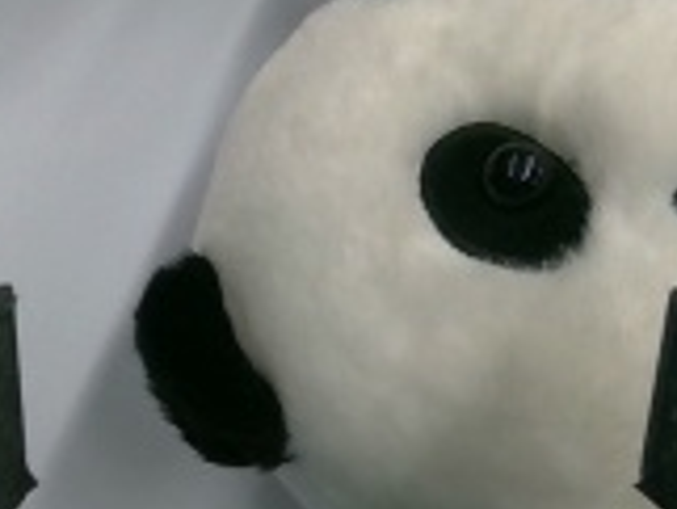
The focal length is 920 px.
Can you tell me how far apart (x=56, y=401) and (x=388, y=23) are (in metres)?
0.117

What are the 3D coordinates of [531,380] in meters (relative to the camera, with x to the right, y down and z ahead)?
(0.027, 0.018, 0.130)

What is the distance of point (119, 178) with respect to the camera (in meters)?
0.246

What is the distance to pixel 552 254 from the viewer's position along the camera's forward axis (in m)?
0.134

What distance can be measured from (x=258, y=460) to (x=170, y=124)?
0.136 m

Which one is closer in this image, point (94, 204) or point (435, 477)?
point (435, 477)

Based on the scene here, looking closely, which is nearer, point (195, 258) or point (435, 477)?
point (435, 477)

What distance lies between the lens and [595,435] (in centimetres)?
13.0

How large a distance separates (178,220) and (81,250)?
27 mm

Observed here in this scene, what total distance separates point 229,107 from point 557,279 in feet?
0.510

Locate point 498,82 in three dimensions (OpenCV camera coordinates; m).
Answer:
(0.024, -0.026, 0.144)

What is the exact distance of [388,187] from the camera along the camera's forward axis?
0.144m

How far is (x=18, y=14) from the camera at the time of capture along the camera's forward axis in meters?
0.273

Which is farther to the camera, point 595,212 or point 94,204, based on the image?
point 94,204

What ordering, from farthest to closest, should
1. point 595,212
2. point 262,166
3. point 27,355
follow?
1. point 27,355
2. point 262,166
3. point 595,212

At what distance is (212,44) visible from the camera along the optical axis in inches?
10.98

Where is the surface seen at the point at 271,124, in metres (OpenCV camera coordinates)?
(-0.012, -0.022, 0.159)

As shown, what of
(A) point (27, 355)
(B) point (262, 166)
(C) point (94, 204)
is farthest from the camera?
(C) point (94, 204)

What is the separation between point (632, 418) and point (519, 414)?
0.049 ft

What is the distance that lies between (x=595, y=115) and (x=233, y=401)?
0.071m

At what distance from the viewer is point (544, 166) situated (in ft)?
0.458

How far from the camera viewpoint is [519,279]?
13.4cm

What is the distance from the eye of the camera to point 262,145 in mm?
158
